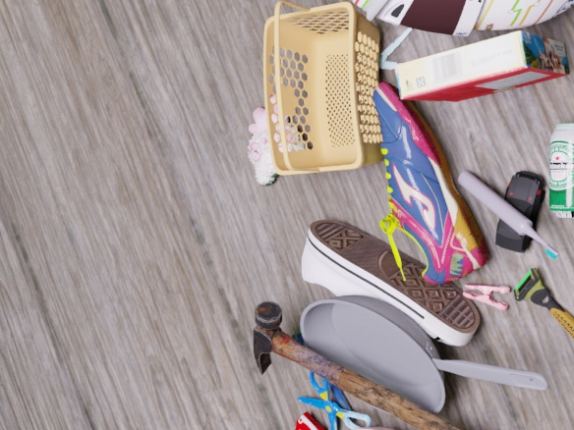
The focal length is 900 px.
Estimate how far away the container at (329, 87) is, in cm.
103.8
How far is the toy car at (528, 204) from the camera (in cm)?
102.5
